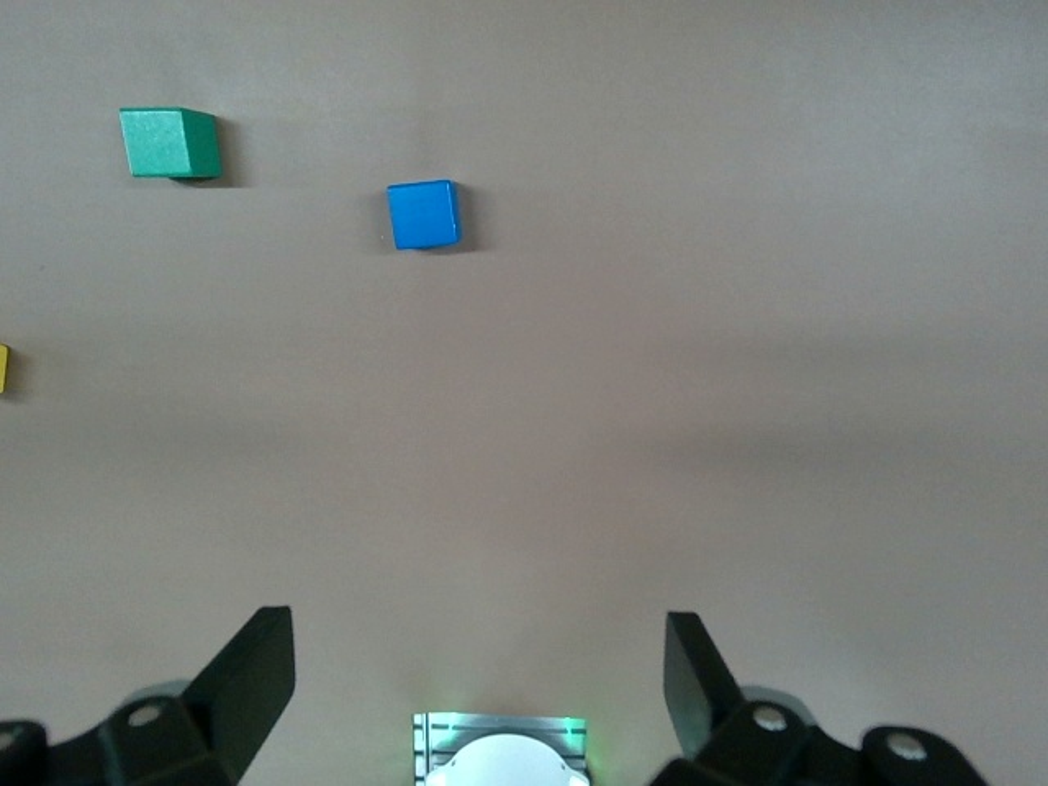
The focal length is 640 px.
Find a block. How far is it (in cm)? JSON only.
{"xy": [169, 140], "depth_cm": 48.0}
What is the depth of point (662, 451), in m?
0.608
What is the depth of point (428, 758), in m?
0.730
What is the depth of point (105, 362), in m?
0.587
